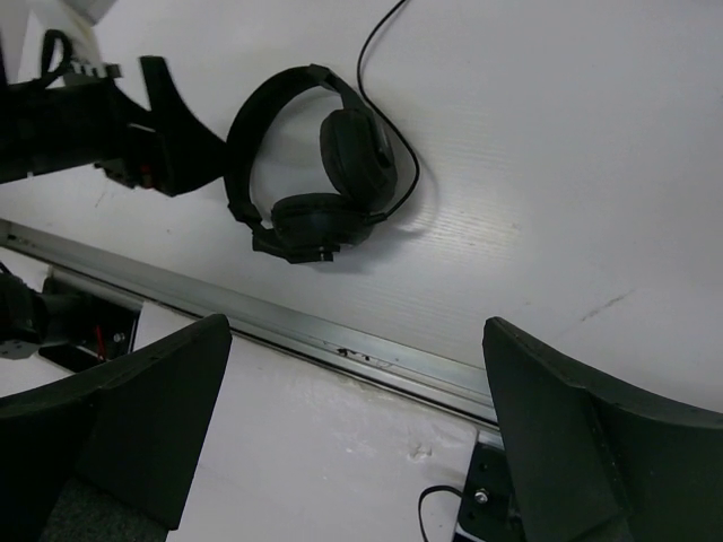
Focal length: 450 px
Prompt: keeping the gripper still, which horizontal direction in the frame should the padded headband at x=262, y=107 go to line up with it?
(a) right
(b) left
Response: a

Prompt: Considering only straight-line distance, is the earcup at x=363, y=172 more than 5 inches from the gripper's fingertips?
(a) No
(b) Yes
Response: b

